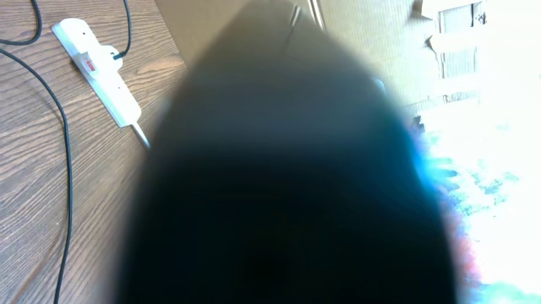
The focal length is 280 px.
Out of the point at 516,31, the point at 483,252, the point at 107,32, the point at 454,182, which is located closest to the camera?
the point at 107,32

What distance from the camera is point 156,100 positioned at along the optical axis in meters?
0.697

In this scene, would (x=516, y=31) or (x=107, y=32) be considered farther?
(x=516, y=31)

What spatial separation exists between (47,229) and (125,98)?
281 mm

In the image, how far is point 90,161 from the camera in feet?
1.560

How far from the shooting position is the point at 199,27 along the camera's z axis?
84.0 centimetres

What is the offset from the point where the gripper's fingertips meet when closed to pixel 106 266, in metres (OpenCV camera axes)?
(-0.275, 0.157, 0.360)

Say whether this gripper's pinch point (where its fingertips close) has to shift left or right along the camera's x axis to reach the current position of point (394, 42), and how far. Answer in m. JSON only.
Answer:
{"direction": "right", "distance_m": 0.364}

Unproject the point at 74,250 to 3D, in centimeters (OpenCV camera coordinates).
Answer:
(-29.9, 14.9, 41.4)

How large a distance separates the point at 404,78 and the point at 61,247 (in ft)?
3.058

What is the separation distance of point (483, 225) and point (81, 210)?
1362 mm

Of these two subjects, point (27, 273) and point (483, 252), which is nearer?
point (27, 273)

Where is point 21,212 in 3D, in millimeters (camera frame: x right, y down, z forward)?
(-332, 79, 362)

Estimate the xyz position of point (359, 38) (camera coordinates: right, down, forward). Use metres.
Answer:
(0.261, -0.338, 0.808)

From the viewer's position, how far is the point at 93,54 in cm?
47.5

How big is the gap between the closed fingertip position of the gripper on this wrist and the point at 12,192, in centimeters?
43.0

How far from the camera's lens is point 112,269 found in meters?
0.465

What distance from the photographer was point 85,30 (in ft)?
1.655

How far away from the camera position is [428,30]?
30.74 inches

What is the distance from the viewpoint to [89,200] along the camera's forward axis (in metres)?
0.456

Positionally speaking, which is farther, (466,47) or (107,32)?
(466,47)

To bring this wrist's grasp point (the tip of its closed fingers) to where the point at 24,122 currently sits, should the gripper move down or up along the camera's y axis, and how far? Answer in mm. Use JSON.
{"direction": "up", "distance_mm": 78}

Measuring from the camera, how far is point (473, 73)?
0.825m

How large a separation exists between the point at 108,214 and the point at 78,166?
0.322 feet

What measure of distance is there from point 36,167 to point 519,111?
1238 millimetres

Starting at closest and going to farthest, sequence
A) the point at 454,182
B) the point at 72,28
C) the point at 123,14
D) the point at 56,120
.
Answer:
the point at 56,120, the point at 72,28, the point at 123,14, the point at 454,182

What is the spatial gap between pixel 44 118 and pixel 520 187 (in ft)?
4.623
